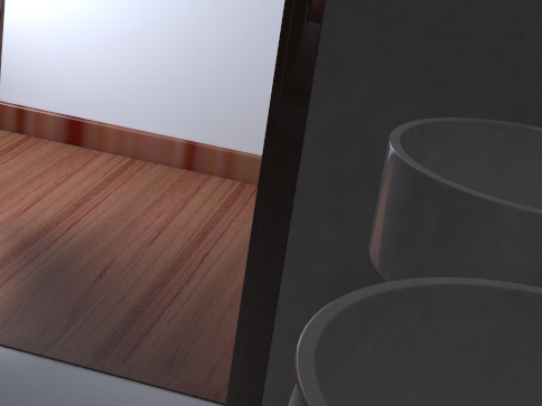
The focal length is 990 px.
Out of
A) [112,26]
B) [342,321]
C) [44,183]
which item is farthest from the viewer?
[112,26]

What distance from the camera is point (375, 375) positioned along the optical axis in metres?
0.94

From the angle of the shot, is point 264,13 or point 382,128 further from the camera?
point 264,13

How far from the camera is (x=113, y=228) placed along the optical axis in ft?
10.2

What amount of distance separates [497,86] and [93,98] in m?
2.21

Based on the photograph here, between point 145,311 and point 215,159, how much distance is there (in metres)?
1.13

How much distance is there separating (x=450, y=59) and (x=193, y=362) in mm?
1034

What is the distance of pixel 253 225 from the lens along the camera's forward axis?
207 cm

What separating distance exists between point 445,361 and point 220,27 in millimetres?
2684

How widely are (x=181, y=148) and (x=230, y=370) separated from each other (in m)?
1.42

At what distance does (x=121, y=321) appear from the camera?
2559mm

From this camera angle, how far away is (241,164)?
364cm

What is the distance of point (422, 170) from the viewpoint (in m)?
1.25

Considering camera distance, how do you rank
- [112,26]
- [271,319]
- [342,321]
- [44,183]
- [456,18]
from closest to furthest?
1. [342,321]
2. [456,18]
3. [271,319]
4. [44,183]
5. [112,26]

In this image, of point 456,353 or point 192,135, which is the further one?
point 192,135

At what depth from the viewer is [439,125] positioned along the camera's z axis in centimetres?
149

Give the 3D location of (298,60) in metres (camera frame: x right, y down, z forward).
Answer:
(0.05, -0.27, 1.86)

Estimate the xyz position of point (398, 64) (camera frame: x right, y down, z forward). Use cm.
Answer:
(23, -26, 182)

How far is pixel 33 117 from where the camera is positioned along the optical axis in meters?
3.77

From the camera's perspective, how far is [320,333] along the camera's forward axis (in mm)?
810

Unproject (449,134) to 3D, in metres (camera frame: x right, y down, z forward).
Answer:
(0.27, -0.10, 1.51)

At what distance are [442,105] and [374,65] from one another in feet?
0.48
